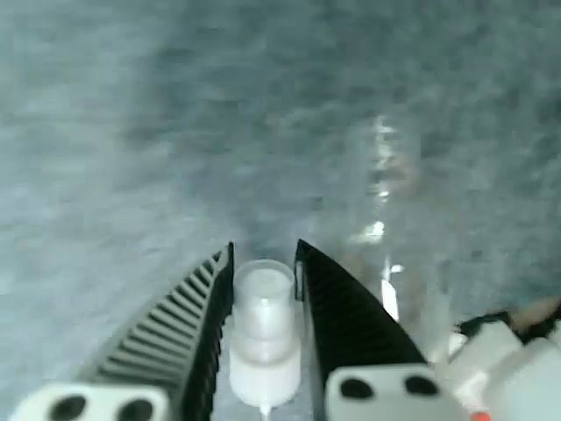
So is the spot at pixel (281, 239) further from the camera than 100 millimeters, would you say?

Yes

Give me the range from the camera to the spot at pixel (266, 354). I need it in mm.

Approx. 122 millimeters

Estimate the camera's range to the spot at pixel (480, 63). I need it in mm.

Approx. 125 millimeters

closest to cam between the spot at pixel (323, 19) and the spot at pixel (414, 140)?

The spot at pixel (323, 19)

how far away is the spot at pixel (367, 331) from the camera in this shot
I need it in mm.

Approx. 92 millimeters

